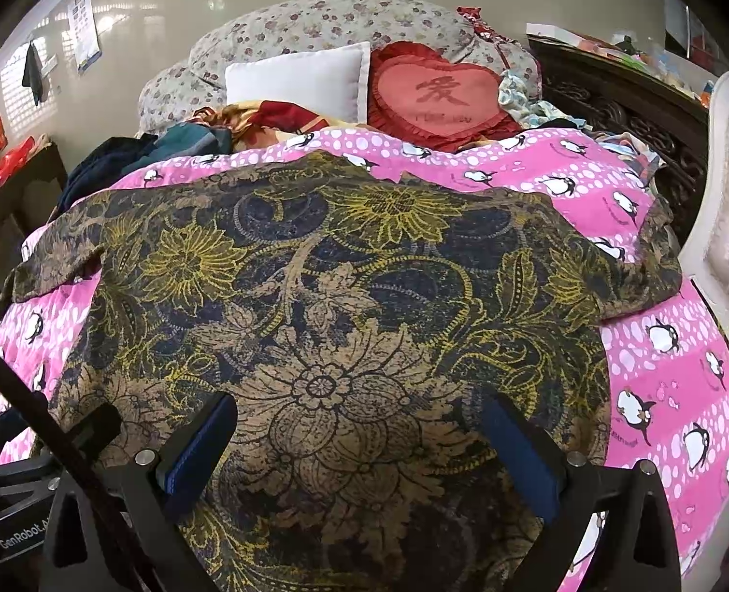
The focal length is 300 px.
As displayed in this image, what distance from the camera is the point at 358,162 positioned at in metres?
0.395

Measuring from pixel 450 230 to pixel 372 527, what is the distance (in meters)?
0.200

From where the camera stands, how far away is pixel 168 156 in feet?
1.539

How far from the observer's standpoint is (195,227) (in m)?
0.225

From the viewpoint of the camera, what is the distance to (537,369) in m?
0.158

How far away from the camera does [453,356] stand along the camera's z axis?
17.5 centimetres

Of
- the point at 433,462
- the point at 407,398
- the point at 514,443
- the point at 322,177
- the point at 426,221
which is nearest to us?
the point at 514,443

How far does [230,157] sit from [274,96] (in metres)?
0.290

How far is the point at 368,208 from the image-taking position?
221 mm

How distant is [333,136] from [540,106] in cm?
63.1

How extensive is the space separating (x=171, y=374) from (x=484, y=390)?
207mm

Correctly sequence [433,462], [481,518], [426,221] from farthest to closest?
[426,221] → [433,462] → [481,518]

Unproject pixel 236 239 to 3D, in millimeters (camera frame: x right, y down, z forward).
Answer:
(-101, -46, 218)

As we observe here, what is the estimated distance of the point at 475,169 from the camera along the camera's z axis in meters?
0.426

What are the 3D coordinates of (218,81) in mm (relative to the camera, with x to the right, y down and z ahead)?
(-430, -648, 638)

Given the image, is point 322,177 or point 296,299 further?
point 322,177

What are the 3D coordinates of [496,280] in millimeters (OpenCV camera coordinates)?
(94, -11, 197)

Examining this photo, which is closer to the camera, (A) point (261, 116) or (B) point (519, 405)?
(B) point (519, 405)

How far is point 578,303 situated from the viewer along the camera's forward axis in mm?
182

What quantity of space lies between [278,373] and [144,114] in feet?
3.440

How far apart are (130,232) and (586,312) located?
0.409 metres

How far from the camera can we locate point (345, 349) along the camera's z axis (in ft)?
0.588

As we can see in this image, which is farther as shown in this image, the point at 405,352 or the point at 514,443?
the point at 405,352
